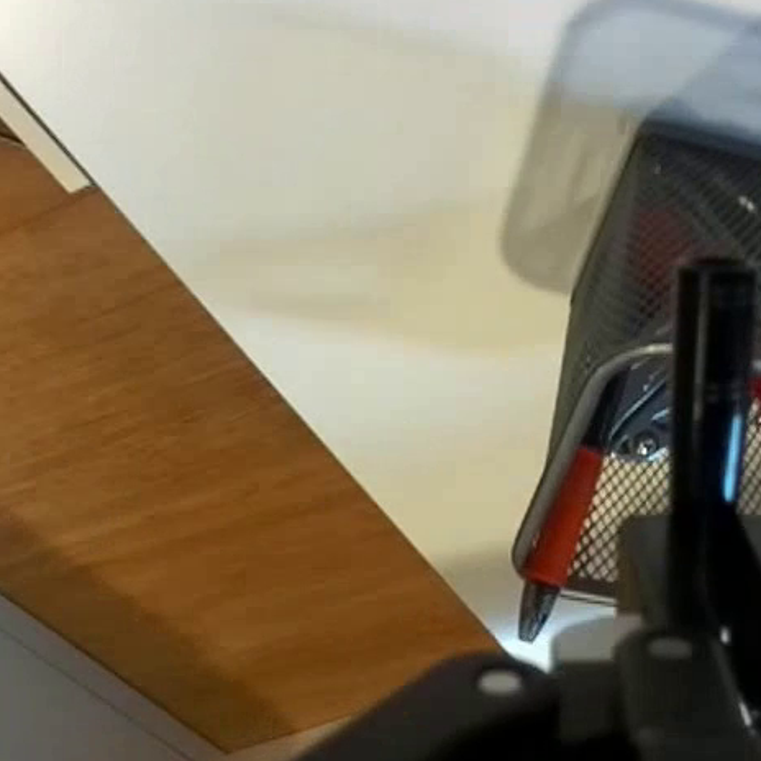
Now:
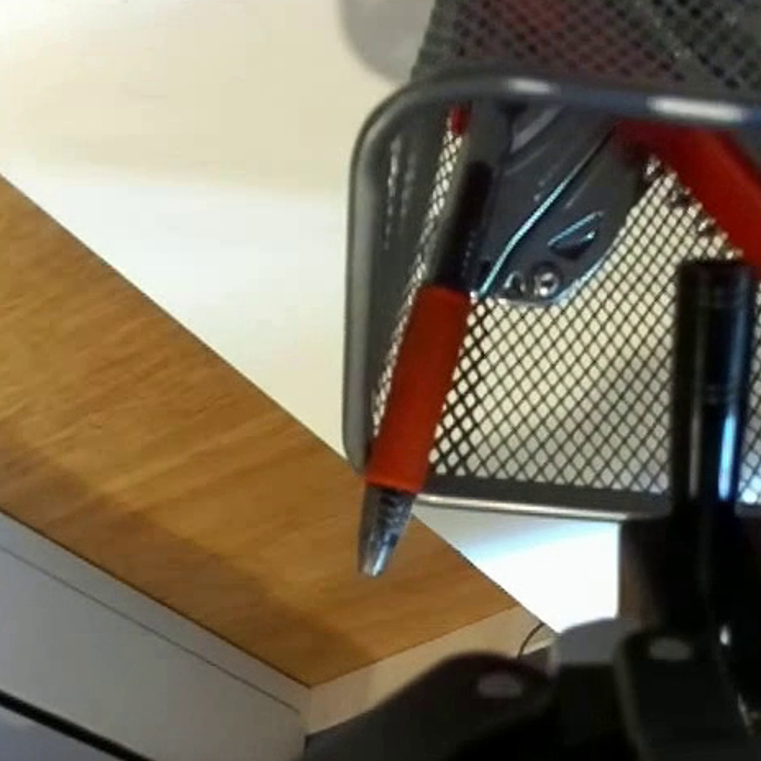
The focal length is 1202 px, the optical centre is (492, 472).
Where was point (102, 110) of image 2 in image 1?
[304, 276]
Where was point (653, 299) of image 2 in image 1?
hidden
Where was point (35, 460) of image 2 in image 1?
out of view
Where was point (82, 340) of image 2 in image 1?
[59, 398]
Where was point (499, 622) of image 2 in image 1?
hidden
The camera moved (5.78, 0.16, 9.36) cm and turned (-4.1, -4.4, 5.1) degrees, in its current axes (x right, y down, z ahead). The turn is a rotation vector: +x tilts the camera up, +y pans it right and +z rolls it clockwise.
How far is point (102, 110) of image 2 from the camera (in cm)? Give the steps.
Same point in image 1: (304, 276)
Lens distortion: small
Without the rotation = (304, 276) rotated by (4.1, 4.4, -5.1) degrees = (375, 202)
Shift in x = 375 - 102 = 273 px
Pixels from centre = 375 - 492 = -117 px
Depth = (focal length · move right - pixels from centre · move ahead) / shift = (1202 · 5.78 - (-117) · 9.36) / 273 = (6947.56 - (-1095.12)) / 273 = 8042.68 / 273 = 29.5 cm
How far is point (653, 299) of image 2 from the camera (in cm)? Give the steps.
Same point in image 1: hidden, so can't triangulate
Depth ≈ 26.4 cm
